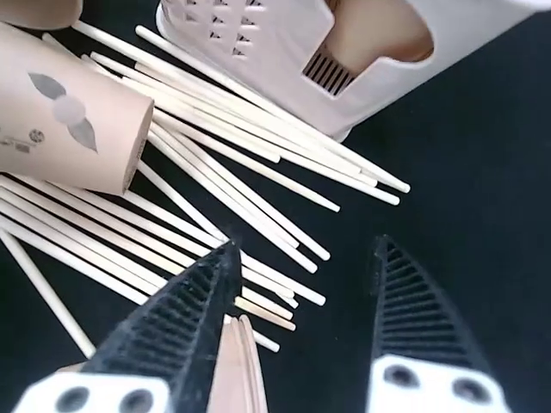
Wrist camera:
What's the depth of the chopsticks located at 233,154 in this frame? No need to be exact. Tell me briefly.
Its depth is about 24 cm.

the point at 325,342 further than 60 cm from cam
No

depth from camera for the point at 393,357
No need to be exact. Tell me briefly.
Close to 8 cm.

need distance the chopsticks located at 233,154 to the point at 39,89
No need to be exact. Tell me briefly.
My estimate is 11 cm.

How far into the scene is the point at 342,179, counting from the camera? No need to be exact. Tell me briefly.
Roughly 26 cm.

